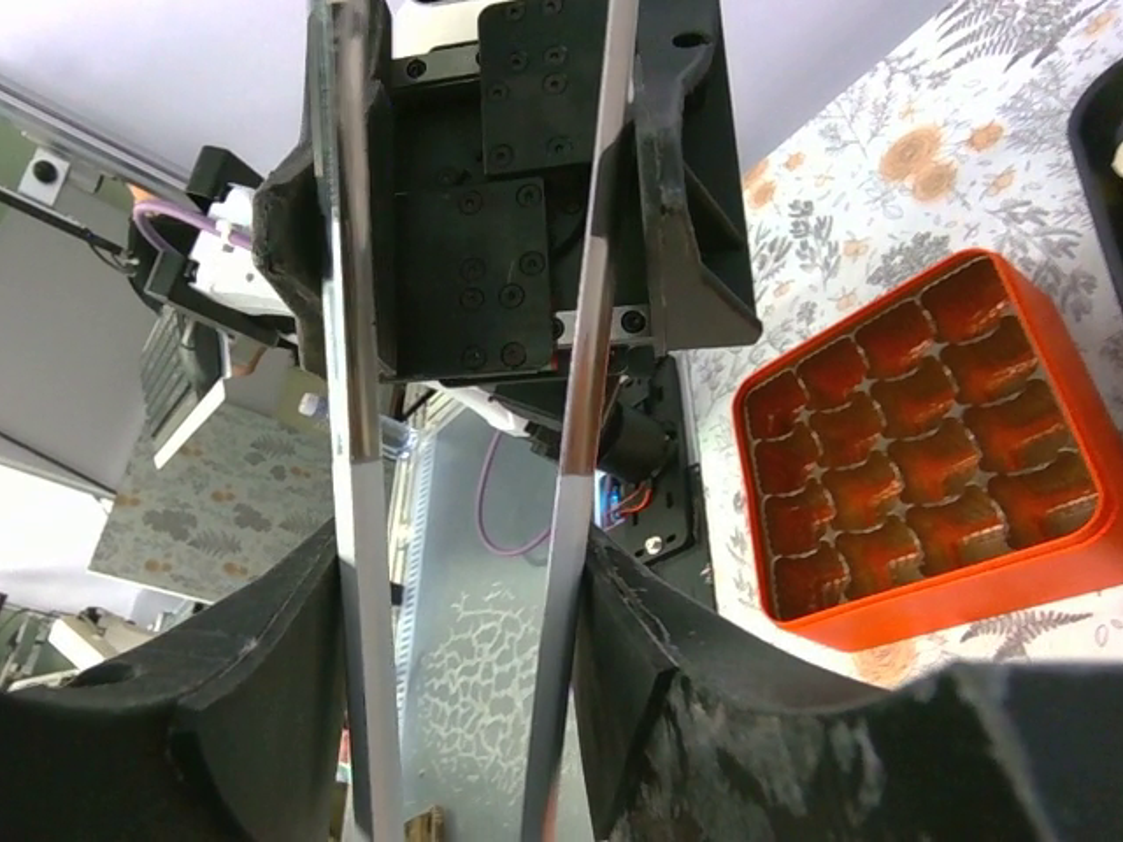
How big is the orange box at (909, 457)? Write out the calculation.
True size ≈ 19.2 cm
Endpoints: (842, 321), (988, 615)
Size in pixels = √((988 - 842)² + (615 - 321)²) = 328 px
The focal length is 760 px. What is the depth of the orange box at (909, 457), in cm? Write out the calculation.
Depth = focal length · true size / size in pixels = 760 · 19.2 / 328 = 44.5 cm
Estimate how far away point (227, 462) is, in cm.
242.8
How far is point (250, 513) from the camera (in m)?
2.362
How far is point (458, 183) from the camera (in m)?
0.200
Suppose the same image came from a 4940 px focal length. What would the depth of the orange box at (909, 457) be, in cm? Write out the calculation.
Depth = focal length · true size / size in pixels = 4940 · 19.2 / 328 = 289.2 cm
